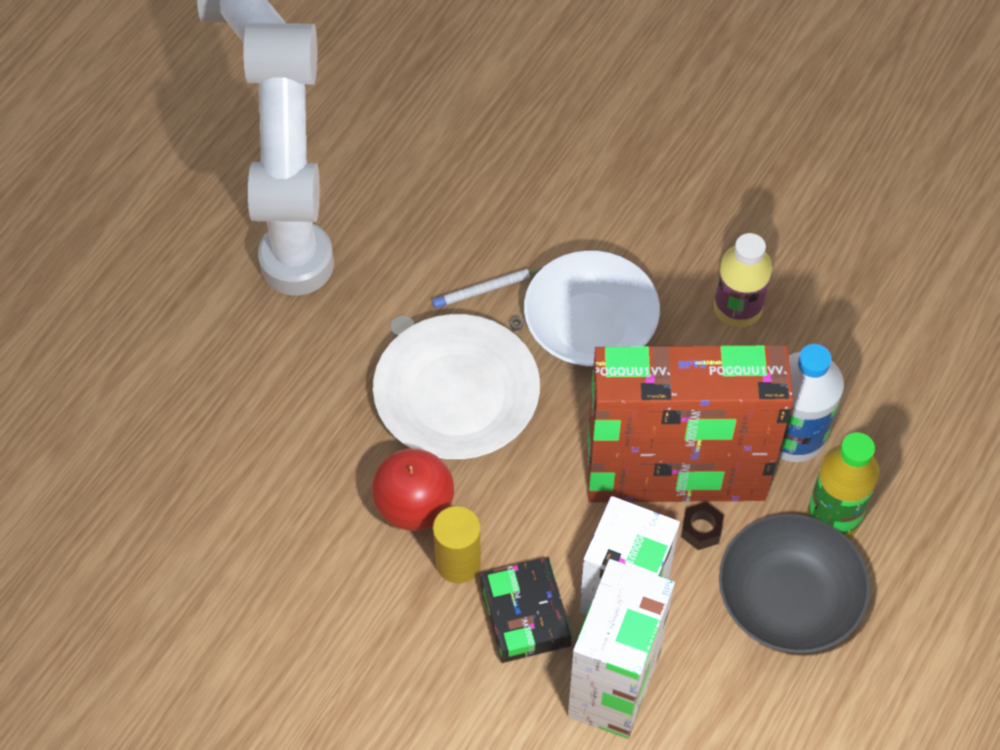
Prompt: distance from camera to the cylinder near <457, 544> (m)?
Response: Somewhere near 1.74 m.

Prompt: Depth estimate for the spot at pixel <780, 39>, please. Answer in m.
Response: The camera is 2.15 m from the spot at pixel <780, 39>.

Prompt: Could you estimate how far the box near <619, 648> is from the camera (m)?
Response: About 1.59 m.

Prompt: Which is closest to the camera between the spot at pixel <972, 219> and the spot at pixel <624, 615>?
Response: The spot at pixel <624, 615> is in front.

Prompt: If you measured from the camera, would the spot at pixel <782, 84> or the spot at pixel <805, 534> be closer?
Response: It looks like the spot at pixel <805, 534> is nearer.

Prompt: Checking: how far is the bottle near <811, 403> from my camera right now (m)?
Response: The depth is 1.78 m.

Prompt: Distance between the bottle near <811, 403> and the spot at pixel <780, 39> please
Answer in m.
Response: Just about 0.56 m.

